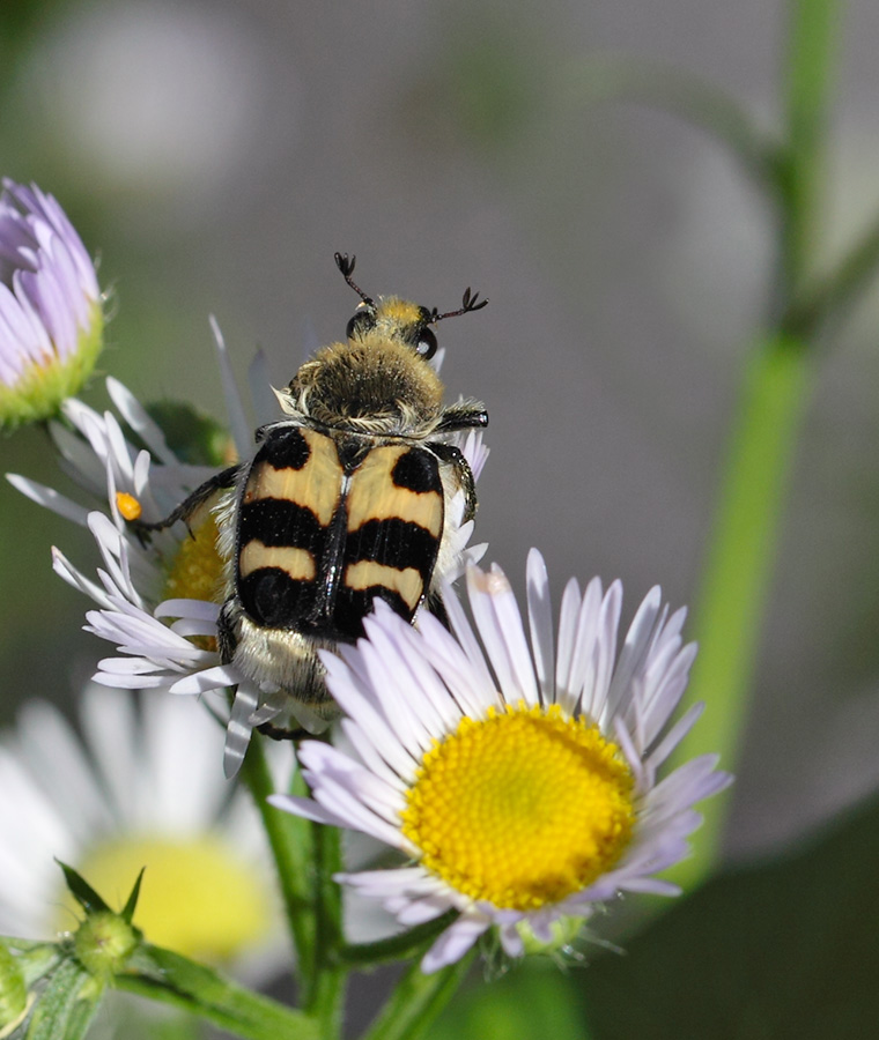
the white daisy flower @ (175,561) est. width (inches): 0.5
camera range to the white daisy flower @ (175,561) (inches): 2.4
